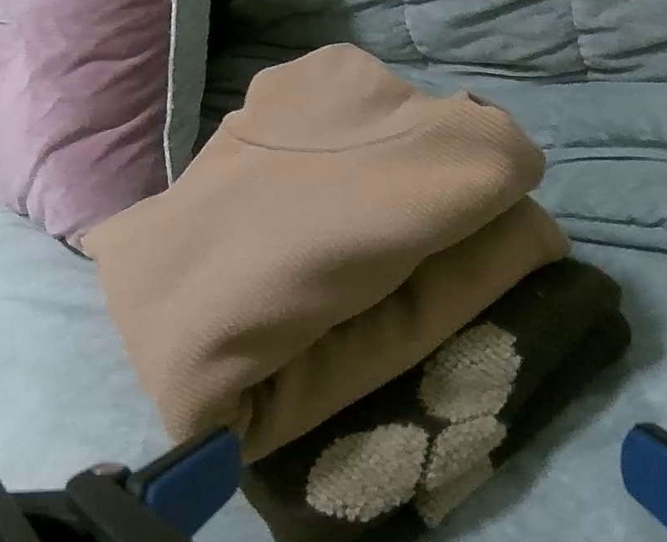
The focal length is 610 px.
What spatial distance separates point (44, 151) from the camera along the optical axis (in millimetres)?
425

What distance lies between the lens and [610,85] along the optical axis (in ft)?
1.124

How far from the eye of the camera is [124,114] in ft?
1.295

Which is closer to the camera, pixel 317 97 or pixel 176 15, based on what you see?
pixel 317 97

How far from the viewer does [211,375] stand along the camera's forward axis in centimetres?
16.9

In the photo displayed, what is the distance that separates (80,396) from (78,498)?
31.6cm

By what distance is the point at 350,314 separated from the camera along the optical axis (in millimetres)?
177

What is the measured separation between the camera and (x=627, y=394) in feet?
0.872

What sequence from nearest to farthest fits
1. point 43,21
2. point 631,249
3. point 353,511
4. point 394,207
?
point 394,207 < point 353,511 < point 631,249 < point 43,21

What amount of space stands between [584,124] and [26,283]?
456mm

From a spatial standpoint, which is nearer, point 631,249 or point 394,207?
point 394,207

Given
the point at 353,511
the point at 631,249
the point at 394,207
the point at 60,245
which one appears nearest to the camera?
the point at 394,207

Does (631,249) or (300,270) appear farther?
(631,249)

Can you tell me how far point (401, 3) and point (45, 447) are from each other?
40.0cm

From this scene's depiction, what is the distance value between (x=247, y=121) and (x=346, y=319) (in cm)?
11.0

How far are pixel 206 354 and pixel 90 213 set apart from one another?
11.84 inches

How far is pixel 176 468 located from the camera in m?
0.104

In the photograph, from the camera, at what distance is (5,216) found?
0.613 metres

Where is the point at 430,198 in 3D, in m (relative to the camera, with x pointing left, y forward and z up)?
(-0.026, 0.165, 0.020)

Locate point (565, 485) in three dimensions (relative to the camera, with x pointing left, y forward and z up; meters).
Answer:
(-0.098, 0.240, -0.094)

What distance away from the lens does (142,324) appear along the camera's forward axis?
7.60 inches

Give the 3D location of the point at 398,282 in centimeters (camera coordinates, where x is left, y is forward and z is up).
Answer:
(-1.9, 17.7, -0.3)

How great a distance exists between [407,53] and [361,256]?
0.348 m
